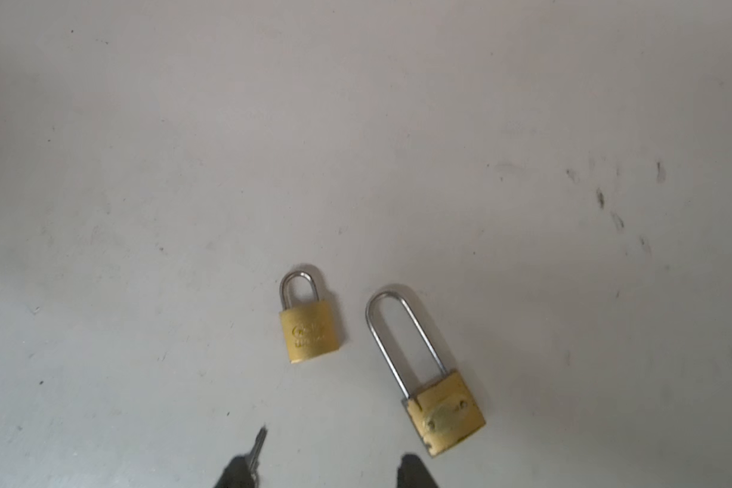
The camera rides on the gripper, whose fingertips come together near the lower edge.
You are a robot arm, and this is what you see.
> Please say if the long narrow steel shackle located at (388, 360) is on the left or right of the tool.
right
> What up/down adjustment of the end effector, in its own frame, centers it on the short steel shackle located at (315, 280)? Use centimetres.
2.1 cm down
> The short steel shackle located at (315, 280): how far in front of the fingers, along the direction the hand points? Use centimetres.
12.1 cm
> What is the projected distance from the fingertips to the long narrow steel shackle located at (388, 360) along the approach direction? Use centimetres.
9.3 cm
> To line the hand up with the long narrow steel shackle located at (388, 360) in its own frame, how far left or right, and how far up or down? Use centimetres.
3.3 cm right and 4.8 cm down
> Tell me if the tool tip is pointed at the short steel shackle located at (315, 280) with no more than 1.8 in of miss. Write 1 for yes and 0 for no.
1
